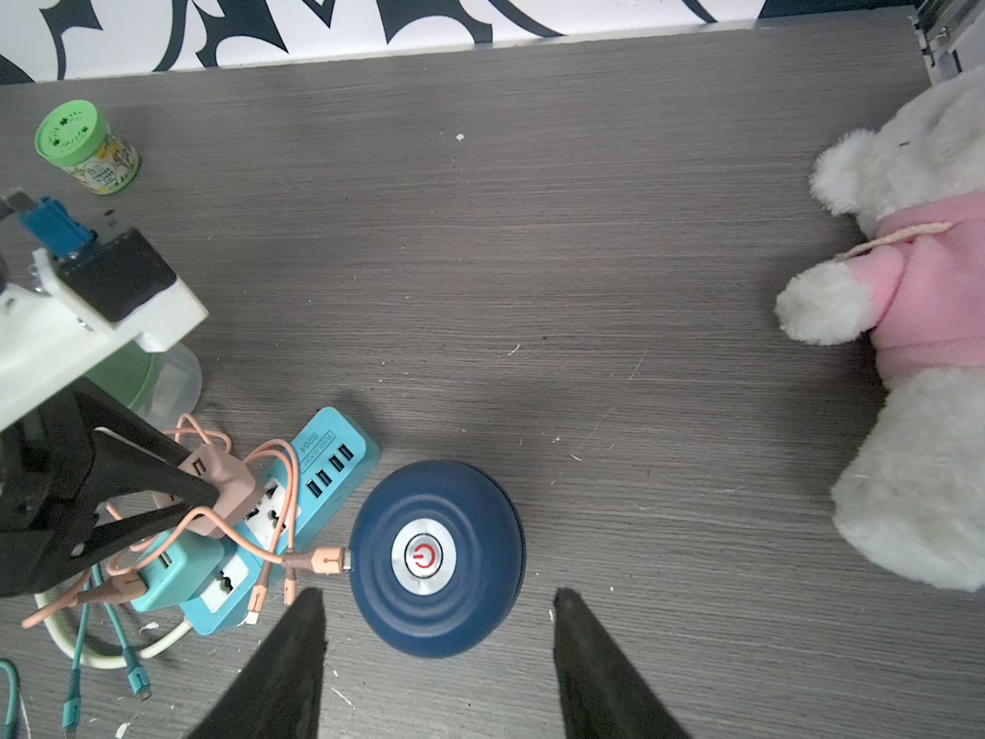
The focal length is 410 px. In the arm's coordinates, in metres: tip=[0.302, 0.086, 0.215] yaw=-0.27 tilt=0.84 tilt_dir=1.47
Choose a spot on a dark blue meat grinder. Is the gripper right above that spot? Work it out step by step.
Dark blue meat grinder: pixel (439, 556)
Spot straight below the gripper: (495, 577)
Offset right in the image ≈ -0.025 m
Offset up in the image ≈ 0.008 m
Image right, in the arm's axes = (cos(yaw), sin(yaw)) = (cos(-0.27), sin(-0.27)) = (0.964, -0.267)
Image up, in the arm's axes = (-sin(yaw), cos(yaw)) = (0.267, 0.964)
Move = offset right × image right + offset up × image up = -0.025 × (0.964, -0.267) + 0.008 × (0.267, 0.964) = (-0.022, 0.014) m
Goal = tip + move = (0.302, 0.086) + (-0.022, 0.014) = (0.280, 0.100) m
Distance to move = √((-0.022)² + 0.014²) = 0.026 m
Lined up (within 0.02 m)? 0.026 ≥ 0.02, so no
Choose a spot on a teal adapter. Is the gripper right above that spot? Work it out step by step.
Teal adapter: pixel (175, 569)
Spot straight below the gripper: (495, 577)
Offset right in the image ≈ -0.185 m
Offset up in the image ≈ -0.002 m
Image right, in the arm's axes = (cos(yaw), sin(yaw)) = (cos(-0.27), sin(-0.27)) = (0.964, -0.267)
Image up, in the arm's axes = (-sin(yaw), cos(yaw)) = (0.267, 0.964)
Move = offset right × image right + offset up × image up = -0.185 × (0.964, -0.267) + (-0.002) × (0.267, 0.964) = (-0.179, 0.047) m
Goal = tip + move = (0.302, 0.086) + (-0.179, 0.047) = (0.123, 0.133) m
Distance to move = √((-0.179)² + 0.047²) = 0.185 m
Lined up (within 0.02 m)? 0.185 ≥ 0.02, so no
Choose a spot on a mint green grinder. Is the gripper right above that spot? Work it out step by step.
Mint green grinder: pixel (143, 384)
Spot straight below the gripper: (495, 577)
Offset right in the image ≈ -0.250 m
Offset up in the image ≈ 0.107 m
Image right, in the arm's axes = (cos(yaw), sin(yaw)) = (cos(-0.27), sin(-0.27)) = (0.964, -0.267)
Image up, in the arm's axes = (-sin(yaw), cos(yaw)) = (0.267, 0.964)
Move = offset right × image right + offset up × image up = -0.250 × (0.964, -0.267) + 0.107 × (0.267, 0.964) = (-0.212, 0.170) m
Goal = tip + move = (0.302, 0.086) + (-0.212, 0.170) = (0.090, 0.256) m
Distance to move = √((-0.212)² + 0.170²) = 0.272 m
Lined up (within 0.02 m)? 0.272 ≥ 0.02, so no
